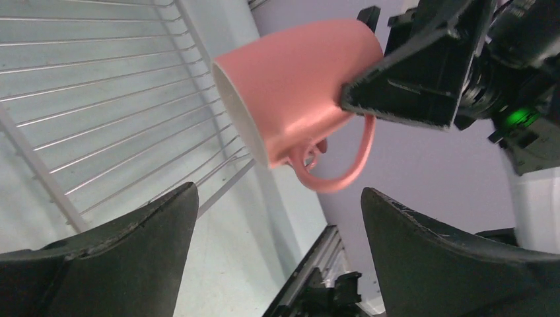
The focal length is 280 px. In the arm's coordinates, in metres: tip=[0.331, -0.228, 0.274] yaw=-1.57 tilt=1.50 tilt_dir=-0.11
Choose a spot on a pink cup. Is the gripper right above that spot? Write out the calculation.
Pink cup: pixel (280, 77)
Spot straight below the gripper: (54, 259)
Offset right in the picture ≈ -0.019 m (as if seen from straight overhead; perspective puts the point's pixel right of the landing spot)
Offset up in the picture ≈ 0.060 m
Picture right, in the arm's axes = (cos(yaw), sin(yaw)) = (cos(-1.57), sin(-1.57)) = (0.001, -1.000)
Picture up, in the arm's axes = (-sin(yaw), cos(yaw)) = (1.000, 0.001)
Move = offset right × picture right + offset up × picture up = -0.019 × (0.001, -1.000) + 0.060 × (1.000, 0.001) = (0.060, 0.019) m
Goal = tip + move = (0.331, -0.228) + (0.060, 0.019) = (0.391, -0.209) m
Length of the move = √(0.060² + 0.019²) = 0.063 m
Lined up (within 0.02 m)? 0.063 ≥ 0.02, so no
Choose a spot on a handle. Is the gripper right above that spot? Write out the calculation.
Handle: pixel (321, 185)
Spot straight below the gripper: (54, 259)
Offset right in the picture ≈ 0.031 m
Offset up in the picture ≈ 0.014 m
Picture right, in the arm's axes = (cos(yaw), sin(yaw)) = (cos(-1.57), sin(-1.57)) = (0.001, -1.000)
Picture up, in the arm's axes = (-sin(yaw), cos(yaw)) = (1.000, 0.001)
Move = offset right × picture right + offset up × picture up = 0.031 × (0.001, -1.000) + 0.014 × (1.000, 0.001) = (0.014, -0.031) m
Goal = tip + move = (0.331, -0.228) + (0.014, -0.031) = (0.345, -0.259) m
Length of the move = √(0.014² + (-0.031)²) = 0.034 m
Lined up (within 0.02 m)? 0.034 ≥ 0.02, so no
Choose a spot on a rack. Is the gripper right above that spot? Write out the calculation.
Rack: pixel (115, 125)
Spot straight below the gripper: (54, 259)
Offset right in the picture ≈ 0.007 m
Offset up in the picture ≈ 0.171 m
Picture right, in the arm's axes = (cos(yaw), sin(yaw)) = (cos(-1.57), sin(-1.57)) = (0.001, -1.000)
Picture up, in the arm's axes = (-sin(yaw), cos(yaw)) = (1.000, 0.001)
Move = offset right × picture right + offset up × picture up = 0.007 × (0.001, -1.000) + 0.171 × (1.000, 0.001) = (0.171, -0.007) m
Goal = tip + move = (0.331, -0.228) + (0.171, -0.007) = (0.502, -0.235) m
Length of the move = √(0.171² + (-0.007)²) = 0.171 m
Lined up (within 0.02 m)? 0.171 ≥ 0.02, so no
